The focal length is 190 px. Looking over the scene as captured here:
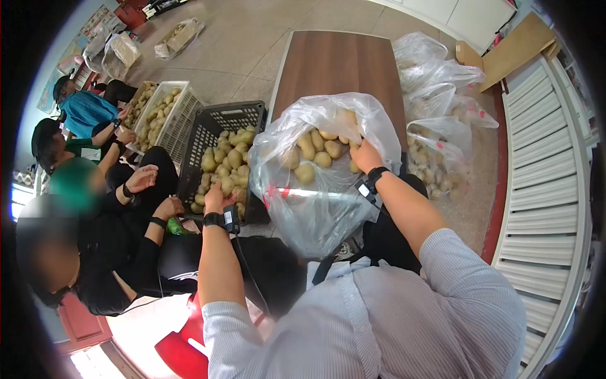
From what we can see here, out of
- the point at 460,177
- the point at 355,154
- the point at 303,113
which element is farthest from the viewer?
the point at 460,177

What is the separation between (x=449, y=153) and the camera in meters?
0.654

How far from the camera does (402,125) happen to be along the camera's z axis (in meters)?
0.687

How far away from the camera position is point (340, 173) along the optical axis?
0.647 metres

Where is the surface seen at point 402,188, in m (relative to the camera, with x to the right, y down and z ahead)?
(0.212, -0.010, 0.407)

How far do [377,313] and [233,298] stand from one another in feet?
0.892

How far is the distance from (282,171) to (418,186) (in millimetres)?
428

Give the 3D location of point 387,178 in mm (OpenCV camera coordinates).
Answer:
(192, -35, 454)

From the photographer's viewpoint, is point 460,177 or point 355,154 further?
point 460,177

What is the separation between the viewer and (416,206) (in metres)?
0.364

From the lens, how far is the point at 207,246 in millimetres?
380

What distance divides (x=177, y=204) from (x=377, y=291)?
743 millimetres

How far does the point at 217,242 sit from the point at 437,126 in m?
0.909

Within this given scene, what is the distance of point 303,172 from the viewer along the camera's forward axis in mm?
644

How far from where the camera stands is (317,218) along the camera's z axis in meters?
0.622

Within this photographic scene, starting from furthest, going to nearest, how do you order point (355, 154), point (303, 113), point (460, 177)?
point (460, 177)
point (355, 154)
point (303, 113)

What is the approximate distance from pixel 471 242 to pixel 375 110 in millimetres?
1062

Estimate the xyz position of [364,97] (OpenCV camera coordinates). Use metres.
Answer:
(0.144, -0.251, 0.452)

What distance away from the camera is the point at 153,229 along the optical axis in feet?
1.662

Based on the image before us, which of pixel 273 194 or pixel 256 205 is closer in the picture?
pixel 273 194

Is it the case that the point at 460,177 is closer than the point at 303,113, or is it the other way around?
the point at 303,113

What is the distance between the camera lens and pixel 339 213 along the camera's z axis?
0.622 metres

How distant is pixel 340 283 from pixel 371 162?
0.341 meters
